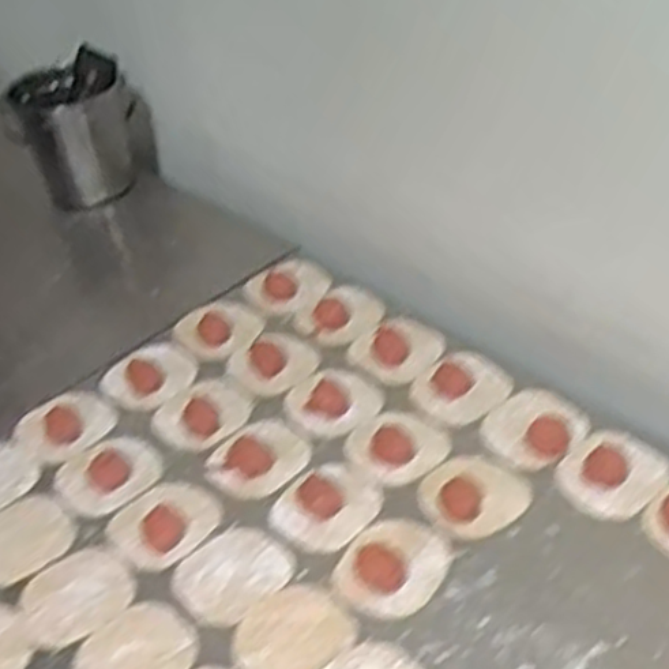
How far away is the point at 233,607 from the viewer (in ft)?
2.292

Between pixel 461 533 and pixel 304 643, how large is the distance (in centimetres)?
14.7

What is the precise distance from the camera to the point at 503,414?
2.663 ft

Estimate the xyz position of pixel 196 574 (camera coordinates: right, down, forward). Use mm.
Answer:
(-105, 184, 727)

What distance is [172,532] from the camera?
2.474 feet

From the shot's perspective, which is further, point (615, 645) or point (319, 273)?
point (319, 273)

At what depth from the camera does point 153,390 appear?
89.4cm

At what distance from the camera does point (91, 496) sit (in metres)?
0.805

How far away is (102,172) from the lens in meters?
1.193

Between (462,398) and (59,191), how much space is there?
0.603 m

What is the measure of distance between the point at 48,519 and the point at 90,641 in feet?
0.433

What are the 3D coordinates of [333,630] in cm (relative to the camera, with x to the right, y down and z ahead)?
(-0.1, 21.2, 67.3)

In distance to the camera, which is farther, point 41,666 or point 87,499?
point 87,499

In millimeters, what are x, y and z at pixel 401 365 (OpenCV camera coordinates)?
(62, 30, 878)

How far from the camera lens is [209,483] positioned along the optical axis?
0.797 m

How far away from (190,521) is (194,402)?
0.140 meters

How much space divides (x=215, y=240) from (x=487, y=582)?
1.963 feet

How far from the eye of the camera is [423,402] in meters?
0.837

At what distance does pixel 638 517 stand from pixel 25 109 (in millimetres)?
860

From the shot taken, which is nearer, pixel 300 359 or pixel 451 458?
pixel 451 458

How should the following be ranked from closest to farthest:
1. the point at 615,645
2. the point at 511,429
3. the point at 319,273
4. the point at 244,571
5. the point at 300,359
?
the point at 615,645 < the point at 244,571 < the point at 511,429 < the point at 300,359 < the point at 319,273

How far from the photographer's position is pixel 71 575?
742 mm

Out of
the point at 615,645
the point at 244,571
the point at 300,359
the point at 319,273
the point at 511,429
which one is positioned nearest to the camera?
the point at 615,645
